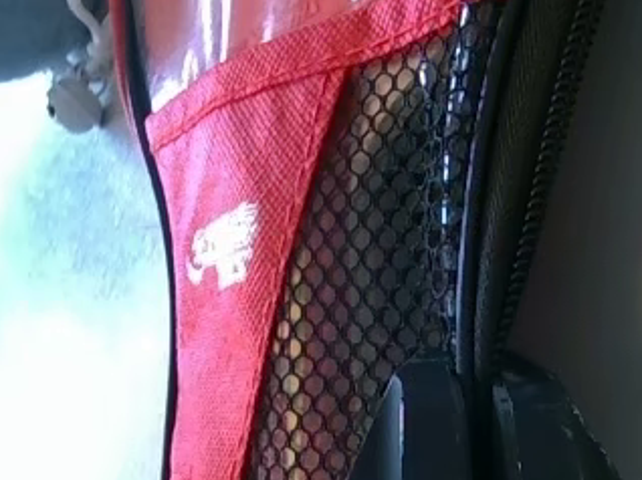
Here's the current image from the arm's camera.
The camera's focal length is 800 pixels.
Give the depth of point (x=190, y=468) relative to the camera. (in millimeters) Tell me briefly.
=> Close to 174 millimetres.
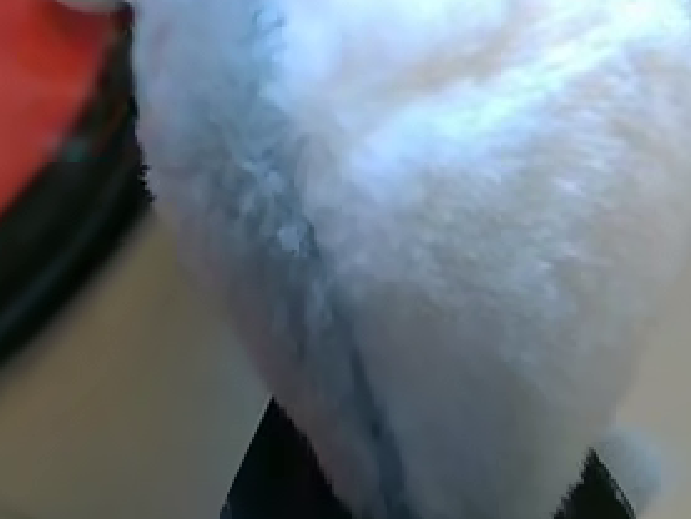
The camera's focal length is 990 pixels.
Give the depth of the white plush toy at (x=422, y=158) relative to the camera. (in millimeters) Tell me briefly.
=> Close to 78 millimetres.
